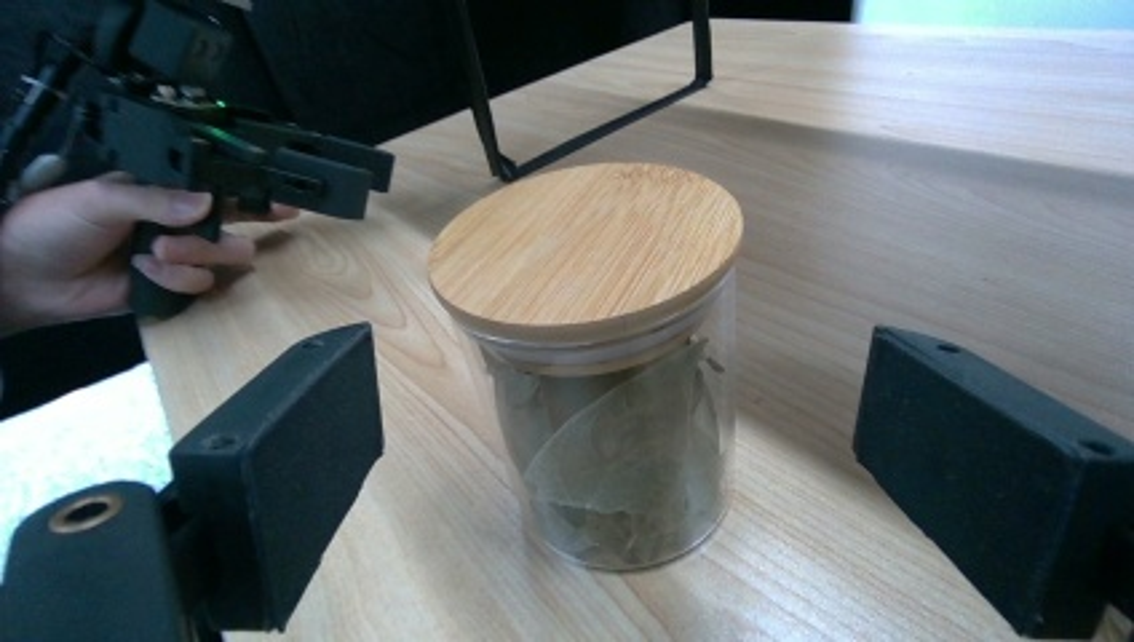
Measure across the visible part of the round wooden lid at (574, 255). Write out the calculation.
True size: about 6.2 cm
Endpoints: (432, 273), (740, 235)
Size in the image = sqrt((740 - 432)^2 + (273 - 235)^2) = 310 px
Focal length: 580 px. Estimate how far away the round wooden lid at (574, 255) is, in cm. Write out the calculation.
Distance = focal length * true size / size in the image = 580 * 6.2 / 310 = 11.6 cm
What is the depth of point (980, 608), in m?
0.13
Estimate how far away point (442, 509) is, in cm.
17.6
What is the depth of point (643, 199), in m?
0.13
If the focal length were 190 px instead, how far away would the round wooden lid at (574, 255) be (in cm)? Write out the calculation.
Distance = focal length * true size / size in the image = 190 * 6.2 / 310 = 3.8 cm
